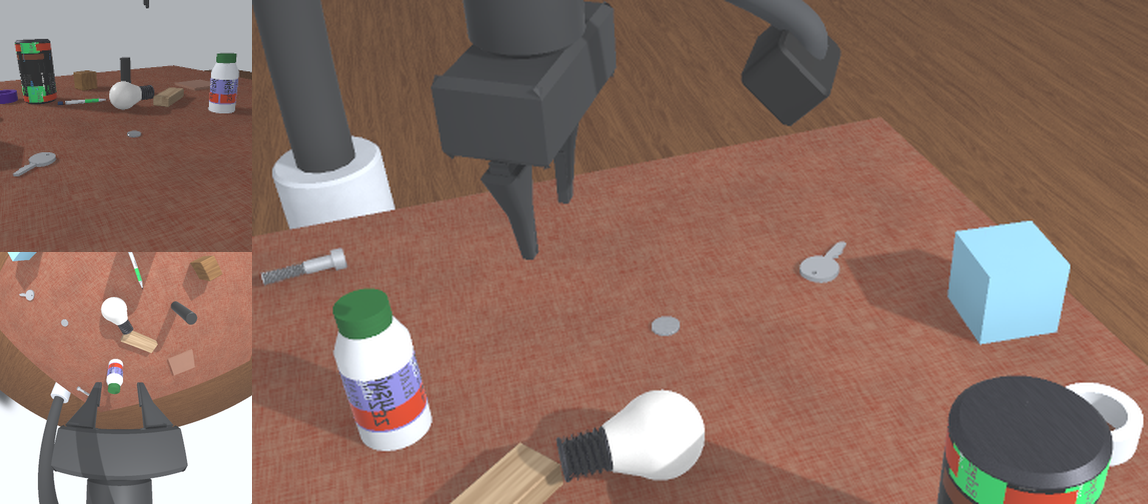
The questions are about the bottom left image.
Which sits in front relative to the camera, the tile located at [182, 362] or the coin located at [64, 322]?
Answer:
the coin
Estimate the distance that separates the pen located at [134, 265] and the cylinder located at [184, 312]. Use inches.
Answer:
4.9 in
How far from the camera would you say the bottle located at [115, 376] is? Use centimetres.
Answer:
28.0 cm
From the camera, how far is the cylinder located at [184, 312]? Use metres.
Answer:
0.157 m
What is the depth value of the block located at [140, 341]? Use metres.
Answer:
0.259 m
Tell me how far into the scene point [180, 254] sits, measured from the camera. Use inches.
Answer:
4.4 in
